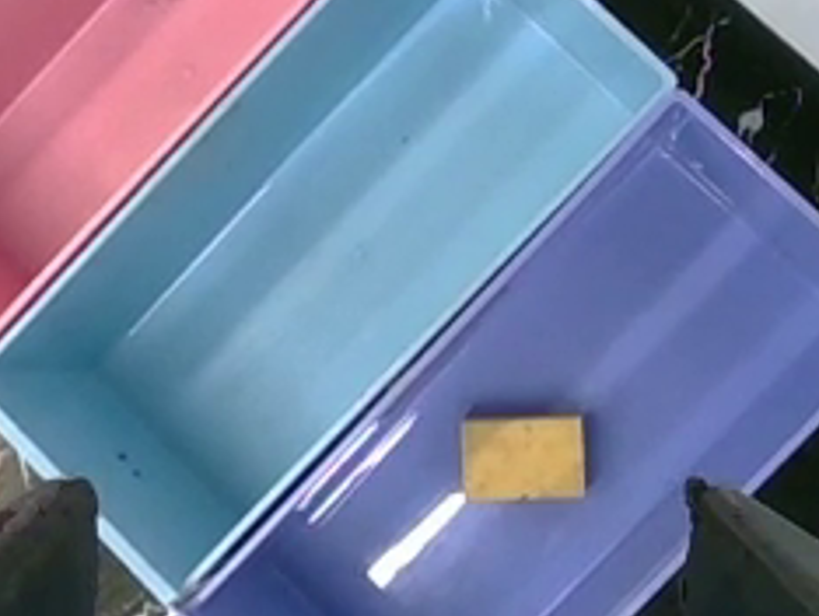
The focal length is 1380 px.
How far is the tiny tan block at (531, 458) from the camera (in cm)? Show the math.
True size ≈ 3.1 cm
Opposite edges: (463, 458), (582, 458)
Apparent size = 582 - 463 = 119 px
Depth = focal length * true size / apparent size = 1380 * 3.1 / 119 = 35.9 cm
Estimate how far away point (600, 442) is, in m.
0.373
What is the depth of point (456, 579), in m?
0.378
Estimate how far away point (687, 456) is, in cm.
36.9
